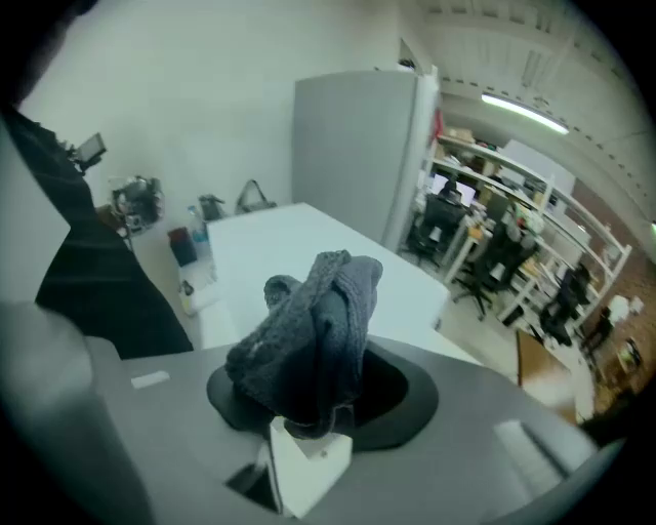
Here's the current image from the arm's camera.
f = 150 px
For the point at (415, 272) versus the point at (226, 137), the deeper object is the point at (226, 137).
distance from the point at (233, 287) to the point at (374, 213) is roughly 542 millimeters
Measured from the camera, the point at (345, 119) is 461 millimeters away.
The picture puts the point at (284, 145) at a depth of 692 millimeters.
Between the point at (239, 242) and the point at (374, 213), the one closer to the camera is the point at (239, 242).
From the lens, the point at (233, 287) is about 191 millimeters away.
